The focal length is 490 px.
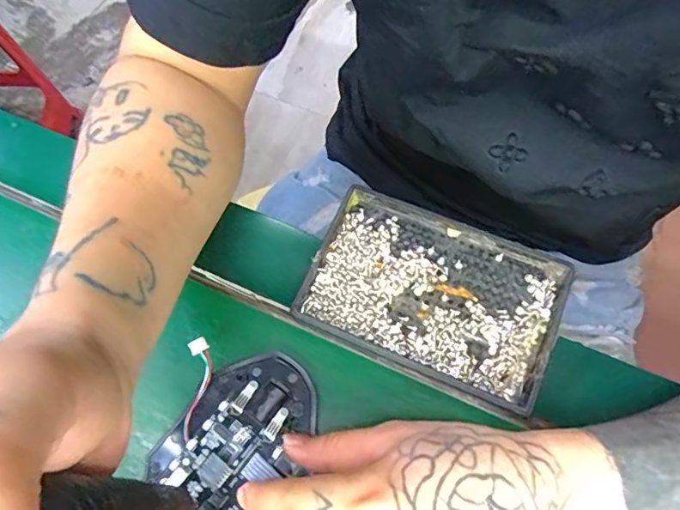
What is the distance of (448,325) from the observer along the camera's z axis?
27.5 cm

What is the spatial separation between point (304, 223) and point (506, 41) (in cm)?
26.4

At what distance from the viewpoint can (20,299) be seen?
30.4cm

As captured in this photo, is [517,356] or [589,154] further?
[589,154]

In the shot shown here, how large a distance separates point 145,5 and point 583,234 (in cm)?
35.3

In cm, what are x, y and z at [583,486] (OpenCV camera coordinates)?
(9.7, 9.2, 19.6)

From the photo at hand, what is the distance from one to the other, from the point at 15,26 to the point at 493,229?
1747 mm

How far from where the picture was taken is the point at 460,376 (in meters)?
0.264

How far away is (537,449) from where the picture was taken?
20.7 centimetres

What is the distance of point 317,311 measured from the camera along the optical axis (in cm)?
28.0

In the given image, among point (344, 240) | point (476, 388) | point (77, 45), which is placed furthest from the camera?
point (77, 45)

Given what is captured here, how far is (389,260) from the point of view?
29.1 centimetres

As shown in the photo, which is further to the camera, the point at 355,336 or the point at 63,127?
the point at 63,127

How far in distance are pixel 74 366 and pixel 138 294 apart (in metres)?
0.074

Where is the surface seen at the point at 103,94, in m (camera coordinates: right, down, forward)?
(-0.129, -0.088, 0.269)

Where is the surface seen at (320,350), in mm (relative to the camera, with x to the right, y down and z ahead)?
(-11, 56, 285)

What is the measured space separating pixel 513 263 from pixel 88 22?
169.3 centimetres

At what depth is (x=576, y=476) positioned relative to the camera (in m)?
0.198

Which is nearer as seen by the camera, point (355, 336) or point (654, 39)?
point (654, 39)

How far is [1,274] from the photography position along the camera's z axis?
0.309 metres

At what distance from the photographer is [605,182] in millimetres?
328

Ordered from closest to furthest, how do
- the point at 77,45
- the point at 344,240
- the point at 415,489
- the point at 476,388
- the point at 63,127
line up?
the point at 415,489 < the point at 476,388 < the point at 344,240 < the point at 63,127 < the point at 77,45

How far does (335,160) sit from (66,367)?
0.395 m
